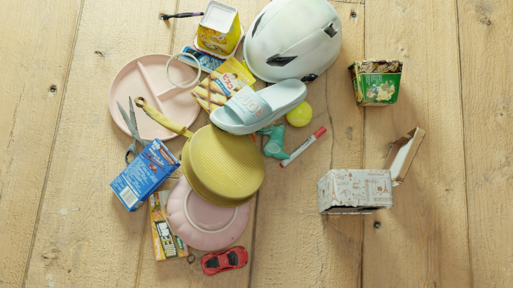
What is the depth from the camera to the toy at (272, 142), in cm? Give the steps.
Edges: (271, 124), (276, 159)
True size across the line of sight ~ 8.5 cm
Apparent size = sqrt((276 - 271)**2 + (159 - 124)**2) = 35 px
Focal length ~ 470 px
Depth = focal length * true size / apparent size = 470 * 8.5 / 35 = 114.1 cm
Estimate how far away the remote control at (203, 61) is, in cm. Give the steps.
Edges: (181, 50), (219, 66)
True size across the line of sight ~ 10.3 cm
Apparent size = sqrt((219 - 181)**2 + (66 - 50)**2) = 41 px
Depth = focal length * true size / apparent size = 470 * 10.3 / 41 = 118.1 cm
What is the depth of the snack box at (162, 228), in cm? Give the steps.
Edges: (160, 191), (172, 258)
True size across the line of sight ~ 15.7 cm
Apparent size = sqrt((172 - 160)**2 + (258 - 191)**2) = 68 px
Depth = focal length * true size / apparent size = 470 * 15.7 / 68 = 108.5 cm
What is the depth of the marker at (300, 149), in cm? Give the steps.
Edges: (280, 166), (325, 127)
True size across the line of sight ~ 14.3 cm
Apparent size = sqrt((325 - 280)**2 + (166 - 127)**2) = 60 px
Depth = focal length * true size / apparent size = 470 * 14.3 / 60 = 112.0 cm
